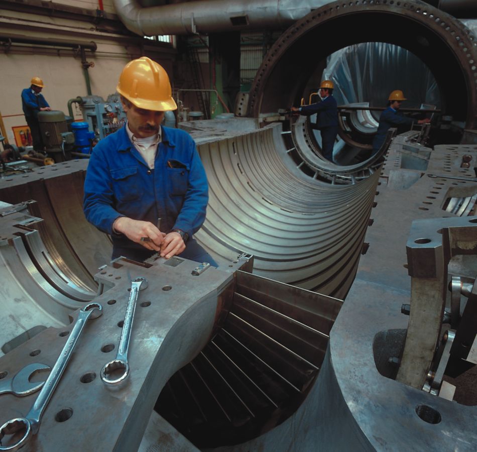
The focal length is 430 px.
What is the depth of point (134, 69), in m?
1.733
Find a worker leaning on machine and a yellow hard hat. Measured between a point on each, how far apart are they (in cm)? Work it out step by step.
Worker leaning on machine: at (148, 174), depth ≈ 186.6 cm
Yellow hard hat: at (146, 85), depth ≈ 172.4 cm
Offset in the image plane ≈ 33.8 cm
Depth offset = 186.6 - 172.4 = 14.2 cm
Distance = √(offset in the image plane² + depth offset²) = √(33.8² + 14.2²) = 36.7 cm
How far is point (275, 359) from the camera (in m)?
1.396
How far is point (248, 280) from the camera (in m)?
1.396
